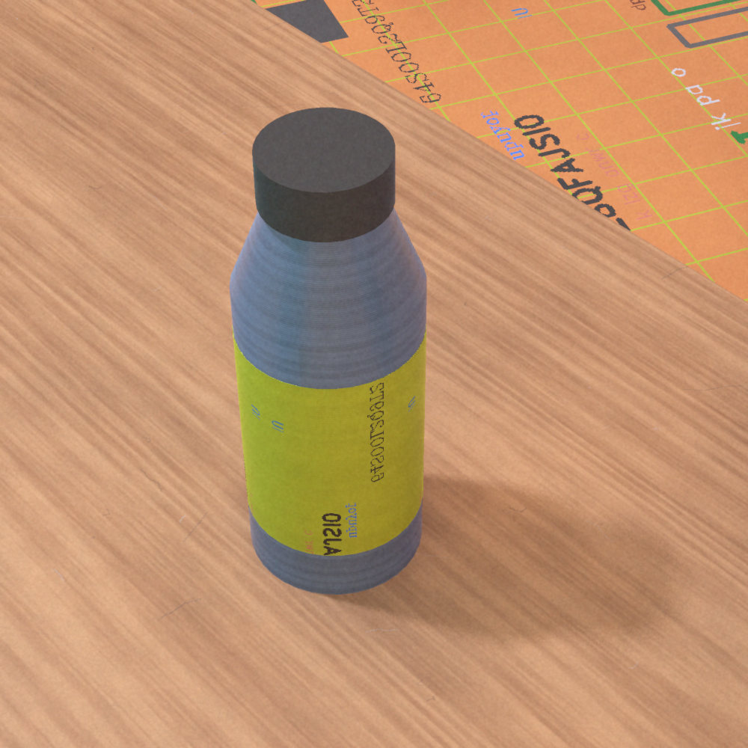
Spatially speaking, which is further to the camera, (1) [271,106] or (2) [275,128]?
(1) [271,106]

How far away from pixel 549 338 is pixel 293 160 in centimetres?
15.7

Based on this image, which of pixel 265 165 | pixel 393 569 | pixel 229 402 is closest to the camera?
pixel 265 165

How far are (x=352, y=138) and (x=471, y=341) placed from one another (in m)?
0.141

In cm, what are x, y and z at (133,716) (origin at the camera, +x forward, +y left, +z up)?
(39.0, 5.6, -8.0)

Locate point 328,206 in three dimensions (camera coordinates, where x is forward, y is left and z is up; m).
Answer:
(0.341, 0.009, 0.034)

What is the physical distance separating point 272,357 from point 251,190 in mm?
180

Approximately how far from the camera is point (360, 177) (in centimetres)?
34.2

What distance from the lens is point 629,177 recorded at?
0.540 meters

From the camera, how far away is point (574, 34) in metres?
0.602

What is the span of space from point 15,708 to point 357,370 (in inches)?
4.58

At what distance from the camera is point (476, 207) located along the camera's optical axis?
0.528m

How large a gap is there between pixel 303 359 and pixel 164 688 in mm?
92

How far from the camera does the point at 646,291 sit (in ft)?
1.635

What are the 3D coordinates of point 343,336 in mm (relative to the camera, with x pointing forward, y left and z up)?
(357, 6, 8)

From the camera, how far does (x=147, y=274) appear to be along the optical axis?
0.505m

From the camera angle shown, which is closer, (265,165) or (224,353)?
(265,165)

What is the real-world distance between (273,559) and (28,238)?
15.8cm

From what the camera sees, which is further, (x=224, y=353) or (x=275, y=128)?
(x=224, y=353)

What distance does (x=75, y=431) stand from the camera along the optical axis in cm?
45.7

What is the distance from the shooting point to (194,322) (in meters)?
0.490

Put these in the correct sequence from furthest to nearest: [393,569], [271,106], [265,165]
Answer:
[271,106] → [393,569] → [265,165]

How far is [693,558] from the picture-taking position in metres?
0.424
